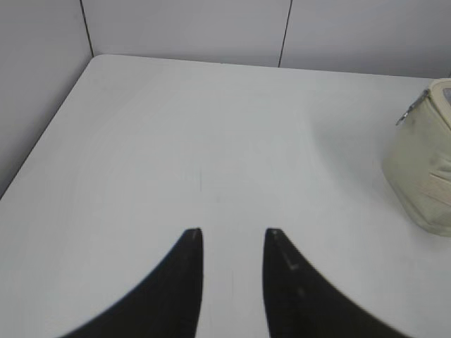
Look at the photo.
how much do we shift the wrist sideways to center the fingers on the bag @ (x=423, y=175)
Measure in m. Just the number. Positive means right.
0.22
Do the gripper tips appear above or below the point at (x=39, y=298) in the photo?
Above
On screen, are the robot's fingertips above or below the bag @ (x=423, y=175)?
Below
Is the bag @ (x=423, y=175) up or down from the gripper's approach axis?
down
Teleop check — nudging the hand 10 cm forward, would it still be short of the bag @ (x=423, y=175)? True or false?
True
